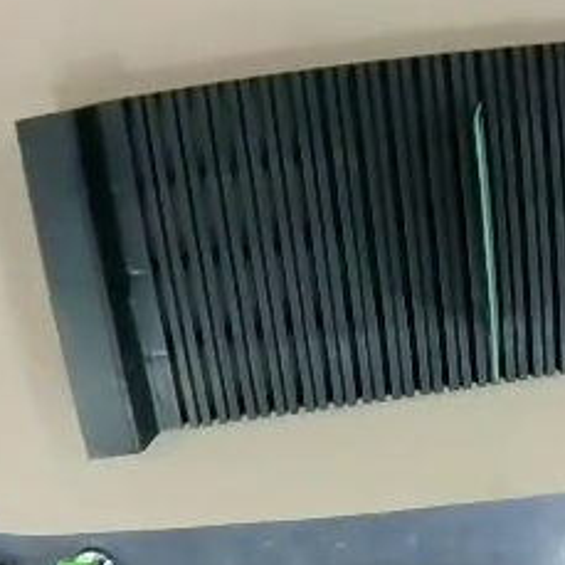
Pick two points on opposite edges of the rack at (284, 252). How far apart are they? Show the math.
Real span ≈ 17.8 cm
Opposite edges: (455, 52), (509, 381)
Span in pixels = sqrt((509 - 455)^2 + (381 - 52)^2) = 333 px
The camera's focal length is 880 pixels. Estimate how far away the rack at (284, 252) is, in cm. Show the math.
Depth = focal length * real span / span in pixels = 880 * 17.8 / 333 = 47.0 cm
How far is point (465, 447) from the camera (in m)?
0.510
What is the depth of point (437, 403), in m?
0.500
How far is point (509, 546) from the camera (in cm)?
158.8
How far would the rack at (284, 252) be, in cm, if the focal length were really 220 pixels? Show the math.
Depth = focal length * real span / span in pixels = 220 * 17.8 / 333 = 11.8 cm
